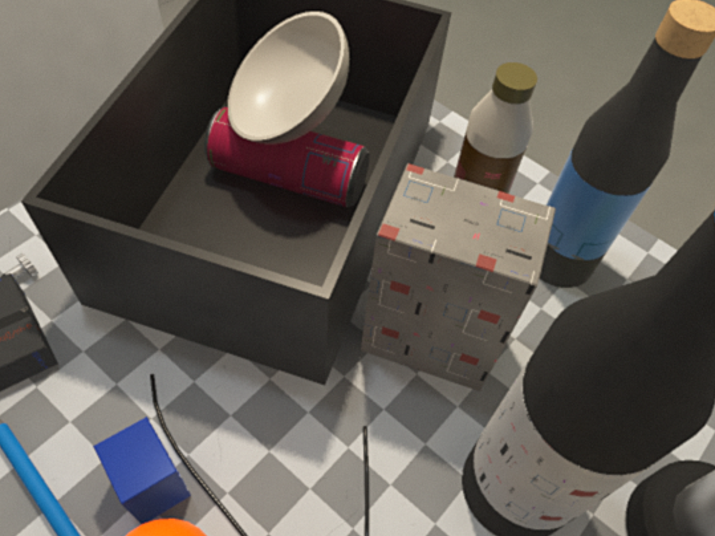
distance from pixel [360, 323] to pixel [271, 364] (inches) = 3.1
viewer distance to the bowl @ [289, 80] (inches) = 21.5
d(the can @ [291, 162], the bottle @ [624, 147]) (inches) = 10.0
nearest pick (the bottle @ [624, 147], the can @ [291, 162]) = bottle
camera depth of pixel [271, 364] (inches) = 18.3
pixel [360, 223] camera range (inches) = 15.7
